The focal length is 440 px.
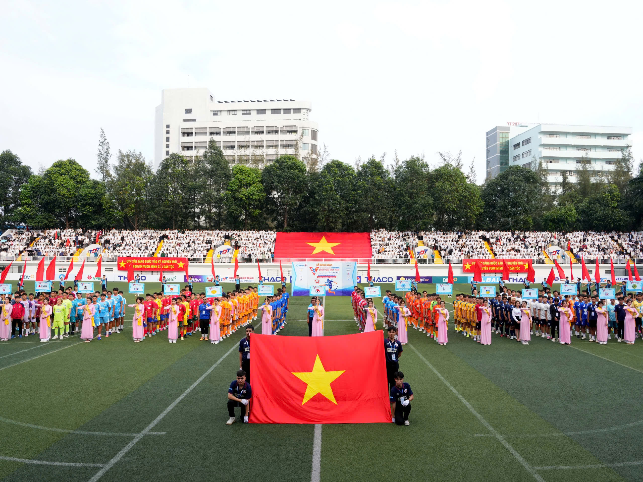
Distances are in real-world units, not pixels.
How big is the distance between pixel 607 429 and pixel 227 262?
32460mm

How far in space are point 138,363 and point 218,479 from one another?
24.5 feet

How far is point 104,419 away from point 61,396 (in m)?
2.07

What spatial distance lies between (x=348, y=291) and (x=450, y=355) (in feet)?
50.5

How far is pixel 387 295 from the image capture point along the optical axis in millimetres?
17484

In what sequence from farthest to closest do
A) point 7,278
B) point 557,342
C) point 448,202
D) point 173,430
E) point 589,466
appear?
1. point 448,202
2. point 7,278
3. point 557,342
4. point 173,430
5. point 589,466

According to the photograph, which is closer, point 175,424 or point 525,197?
point 175,424

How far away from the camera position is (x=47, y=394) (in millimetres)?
9781

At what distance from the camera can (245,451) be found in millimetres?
6984

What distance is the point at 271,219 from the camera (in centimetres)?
5106

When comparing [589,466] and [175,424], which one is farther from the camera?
[175,424]

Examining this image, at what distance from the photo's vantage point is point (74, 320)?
16438 mm

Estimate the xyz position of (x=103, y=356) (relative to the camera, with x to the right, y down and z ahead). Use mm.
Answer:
(-6652, 3523, 13359)

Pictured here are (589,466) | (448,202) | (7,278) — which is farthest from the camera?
(448,202)

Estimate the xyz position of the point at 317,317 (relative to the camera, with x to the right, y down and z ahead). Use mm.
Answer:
(-140, 2449, 13922)

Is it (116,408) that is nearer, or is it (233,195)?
(116,408)

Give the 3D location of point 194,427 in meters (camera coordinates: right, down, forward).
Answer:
(-2.30, 3.39, 7.95)

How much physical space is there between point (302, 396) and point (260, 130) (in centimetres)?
7571

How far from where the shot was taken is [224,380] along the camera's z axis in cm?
1093

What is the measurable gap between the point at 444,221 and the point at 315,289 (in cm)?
3238

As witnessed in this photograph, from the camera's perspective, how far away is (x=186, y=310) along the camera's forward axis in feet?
53.1

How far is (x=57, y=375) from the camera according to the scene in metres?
11.3

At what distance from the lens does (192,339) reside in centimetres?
1616
